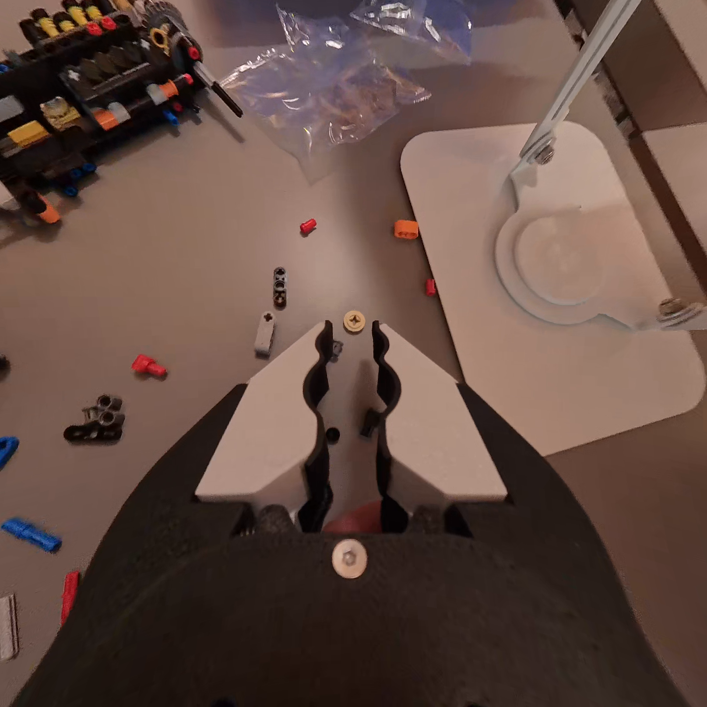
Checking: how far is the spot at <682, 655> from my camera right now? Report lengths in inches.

Close to 6.4 inches.

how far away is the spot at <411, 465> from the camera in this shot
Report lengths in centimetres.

Depth: 6.9 centimetres.

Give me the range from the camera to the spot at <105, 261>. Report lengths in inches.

Maybe 6.5 inches.

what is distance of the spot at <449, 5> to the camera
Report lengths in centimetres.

I'd say 23.6 centimetres.

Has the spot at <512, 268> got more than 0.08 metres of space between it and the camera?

Yes

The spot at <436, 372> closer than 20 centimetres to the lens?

Yes

